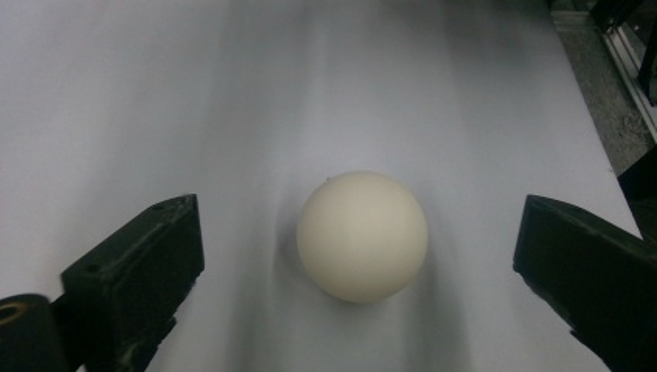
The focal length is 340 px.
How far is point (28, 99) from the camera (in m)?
0.15
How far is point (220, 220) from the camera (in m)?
0.13
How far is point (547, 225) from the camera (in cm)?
8.1
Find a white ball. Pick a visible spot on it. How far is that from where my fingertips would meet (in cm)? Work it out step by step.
Where the fingertips would meet: pixel (357, 208), depth ≈ 11.4 cm
White ball: pixel (361, 236), depth ≈ 9.1 cm
Ahead = object depth − fingertip depth = 9.1 − 11.4 = -2.3 cm
Right of the fingertips ≈ -0.1 cm
Down from the fingertips ≈ 0.6 cm
Total distance = √(ahead² + right² + down²) = √((-2.3)² + (-0.1)² + 0.6²) = 2.4 cm
